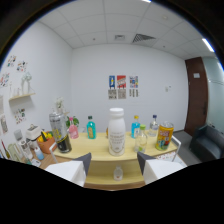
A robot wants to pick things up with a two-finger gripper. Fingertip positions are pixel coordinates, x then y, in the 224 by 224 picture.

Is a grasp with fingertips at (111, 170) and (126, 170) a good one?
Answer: Yes

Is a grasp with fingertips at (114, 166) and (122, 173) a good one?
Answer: Yes

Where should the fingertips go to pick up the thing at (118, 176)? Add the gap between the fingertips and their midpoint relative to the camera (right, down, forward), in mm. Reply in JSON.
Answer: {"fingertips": [[112, 168], [123, 172]], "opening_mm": 47, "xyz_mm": [25, 235, 296]}

